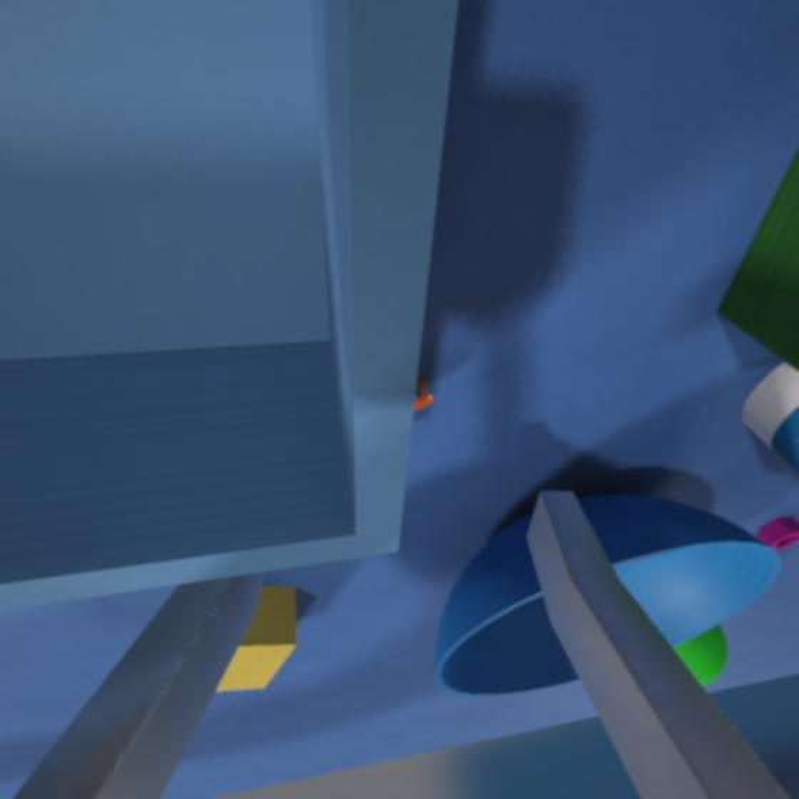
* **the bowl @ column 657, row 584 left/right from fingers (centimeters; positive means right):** 13
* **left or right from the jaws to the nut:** right
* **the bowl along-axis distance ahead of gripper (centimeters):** 5
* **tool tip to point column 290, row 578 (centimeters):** 11
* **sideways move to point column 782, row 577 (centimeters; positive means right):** 30
